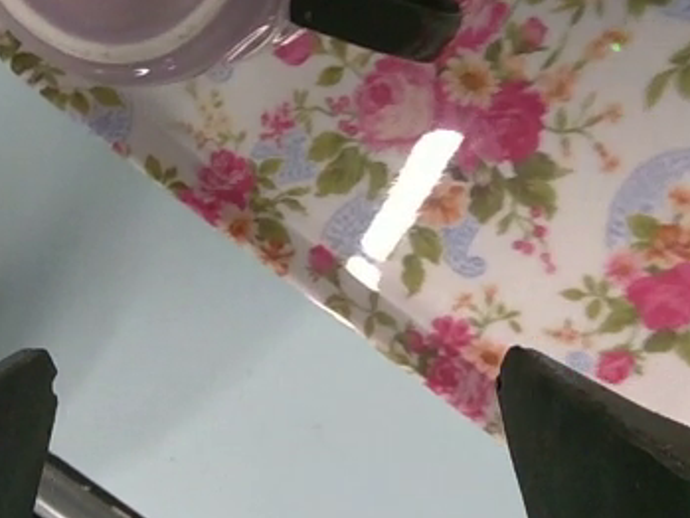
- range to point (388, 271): 27.4 cm
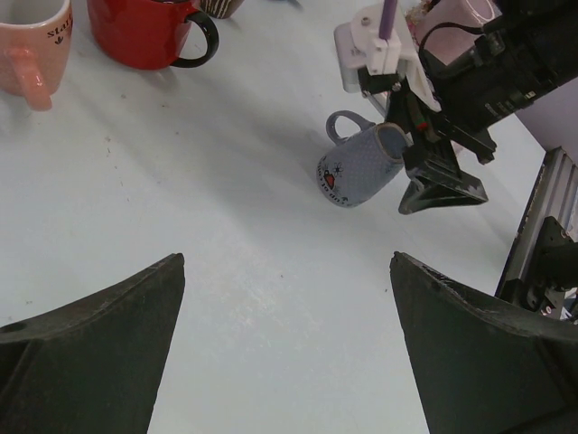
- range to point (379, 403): 33.3 cm
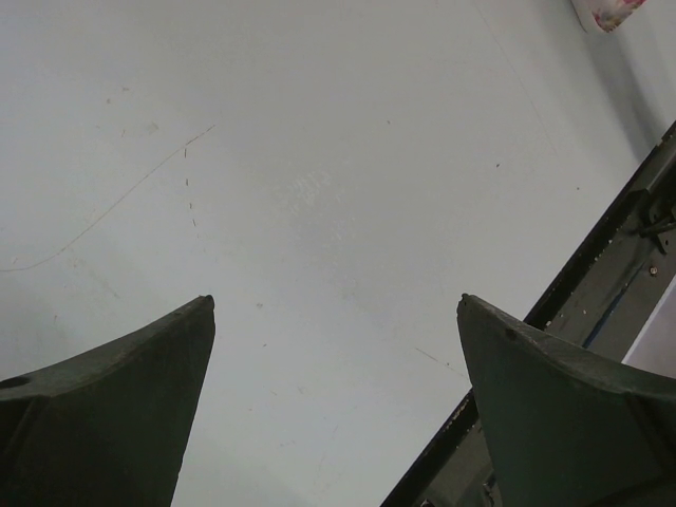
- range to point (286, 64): 30.0 cm
